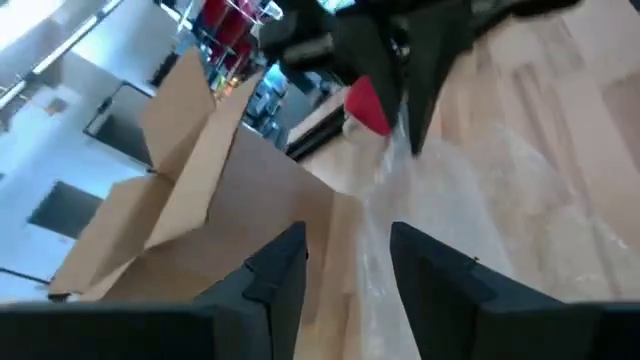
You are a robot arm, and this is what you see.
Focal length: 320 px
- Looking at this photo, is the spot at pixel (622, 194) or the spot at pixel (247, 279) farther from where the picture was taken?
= spot at pixel (622, 194)
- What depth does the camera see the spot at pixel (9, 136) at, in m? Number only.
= 3.80
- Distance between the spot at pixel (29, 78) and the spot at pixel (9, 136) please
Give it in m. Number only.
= 0.73
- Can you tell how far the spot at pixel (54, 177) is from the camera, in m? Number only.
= 3.97
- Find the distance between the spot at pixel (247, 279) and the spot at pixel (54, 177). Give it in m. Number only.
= 5.13
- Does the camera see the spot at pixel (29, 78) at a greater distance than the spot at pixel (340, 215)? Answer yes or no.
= yes
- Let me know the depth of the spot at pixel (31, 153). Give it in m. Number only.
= 3.89
